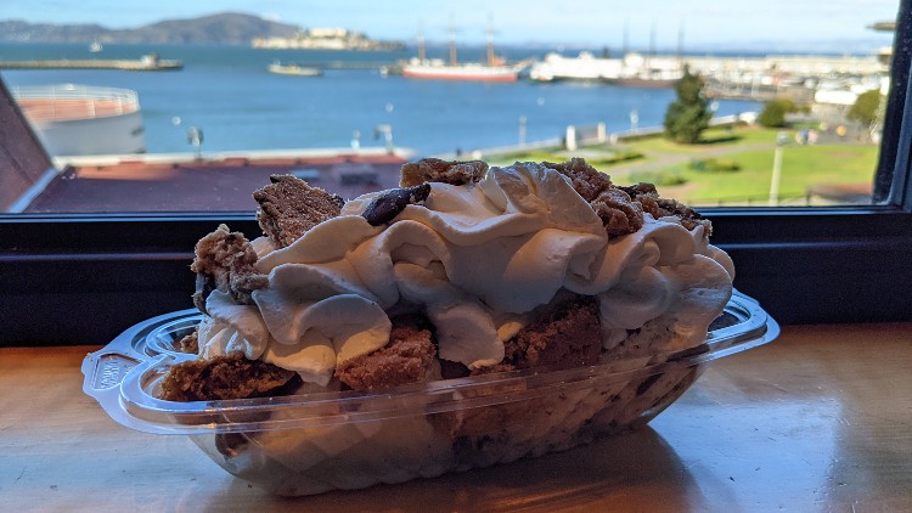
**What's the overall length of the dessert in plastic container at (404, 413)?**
The span of the dessert in plastic container at (404, 413) along its longest direction is 20.1cm.

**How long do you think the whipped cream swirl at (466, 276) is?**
Measured along its longest side, the whipped cream swirl at (466, 276) is about 15.8cm.

